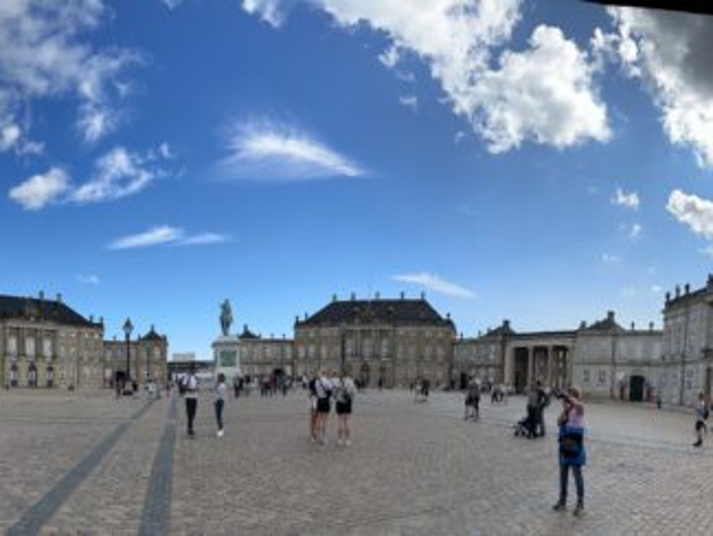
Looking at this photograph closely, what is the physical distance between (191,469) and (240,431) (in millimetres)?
9623

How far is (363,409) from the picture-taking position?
44.2 m

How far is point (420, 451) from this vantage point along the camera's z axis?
862 inches

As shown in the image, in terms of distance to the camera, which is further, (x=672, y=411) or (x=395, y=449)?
(x=672, y=411)

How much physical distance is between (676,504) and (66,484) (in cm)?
936

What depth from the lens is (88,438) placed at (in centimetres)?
2461

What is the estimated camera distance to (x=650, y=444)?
25958mm

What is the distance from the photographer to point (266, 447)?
22.1m

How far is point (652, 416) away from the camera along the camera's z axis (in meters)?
47.2

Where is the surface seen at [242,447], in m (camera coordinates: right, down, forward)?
(-2.53, 4.04, 22.02)

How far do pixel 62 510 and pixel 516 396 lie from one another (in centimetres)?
6547

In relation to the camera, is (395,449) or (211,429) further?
(211,429)

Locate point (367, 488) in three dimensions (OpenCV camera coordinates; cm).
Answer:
(21, 343, 1513)

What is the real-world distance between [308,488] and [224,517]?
9.15 feet

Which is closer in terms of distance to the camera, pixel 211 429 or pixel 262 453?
pixel 262 453

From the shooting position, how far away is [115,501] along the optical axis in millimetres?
13545

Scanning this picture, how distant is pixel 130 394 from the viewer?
207 ft

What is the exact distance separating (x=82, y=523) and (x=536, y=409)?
56.7ft

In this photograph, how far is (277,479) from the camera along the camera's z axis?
16.0 metres

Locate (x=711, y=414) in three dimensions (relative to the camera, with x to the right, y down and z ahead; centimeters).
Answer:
(1871, 762, 5028)

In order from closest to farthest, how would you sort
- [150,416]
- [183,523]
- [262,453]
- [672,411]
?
1. [183,523]
2. [262,453]
3. [150,416]
4. [672,411]

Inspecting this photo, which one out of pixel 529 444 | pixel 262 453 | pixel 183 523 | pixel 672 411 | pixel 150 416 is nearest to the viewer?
pixel 183 523

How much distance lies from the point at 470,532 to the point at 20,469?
938 cm
